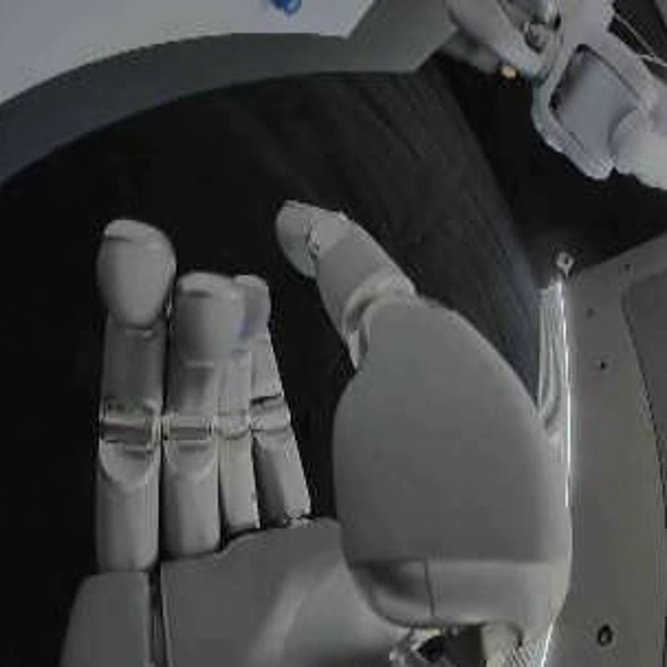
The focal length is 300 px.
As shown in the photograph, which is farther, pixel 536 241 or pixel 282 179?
pixel 536 241

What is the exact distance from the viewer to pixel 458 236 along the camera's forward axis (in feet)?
5.248

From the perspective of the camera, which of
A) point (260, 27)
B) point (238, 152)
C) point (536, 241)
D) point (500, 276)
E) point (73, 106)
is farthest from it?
point (536, 241)

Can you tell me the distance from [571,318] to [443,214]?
2219mm

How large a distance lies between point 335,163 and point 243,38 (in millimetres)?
884

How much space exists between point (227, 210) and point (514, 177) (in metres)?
2.989

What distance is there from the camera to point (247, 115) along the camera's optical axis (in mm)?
828

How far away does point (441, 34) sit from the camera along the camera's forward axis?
0.499 metres

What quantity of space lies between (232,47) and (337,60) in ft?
0.702

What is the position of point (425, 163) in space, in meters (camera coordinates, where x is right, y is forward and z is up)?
(0.524, 1.531, 0.760)

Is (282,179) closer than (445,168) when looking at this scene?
Yes

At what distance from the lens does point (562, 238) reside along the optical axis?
271.4cm

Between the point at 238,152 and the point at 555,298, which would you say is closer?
the point at 238,152

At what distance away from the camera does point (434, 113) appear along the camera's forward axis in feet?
6.055

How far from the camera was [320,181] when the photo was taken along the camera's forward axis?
0.966 meters

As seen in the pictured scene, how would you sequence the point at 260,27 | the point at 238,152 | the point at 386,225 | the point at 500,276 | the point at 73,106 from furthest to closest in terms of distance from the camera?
1. the point at 500,276
2. the point at 386,225
3. the point at 238,152
4. the point at 260,27
5. the point at 73,106

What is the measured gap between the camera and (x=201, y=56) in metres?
0.190

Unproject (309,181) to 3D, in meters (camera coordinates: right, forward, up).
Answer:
(-0.076, 0.934, 0.403)

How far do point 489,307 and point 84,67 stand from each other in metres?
1.954

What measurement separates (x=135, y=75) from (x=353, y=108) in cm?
125.7

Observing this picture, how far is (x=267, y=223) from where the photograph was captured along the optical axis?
0.799 meters

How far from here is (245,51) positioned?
0.741ft

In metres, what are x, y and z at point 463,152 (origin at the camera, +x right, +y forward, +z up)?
(1.019, 2.047, 1.124)
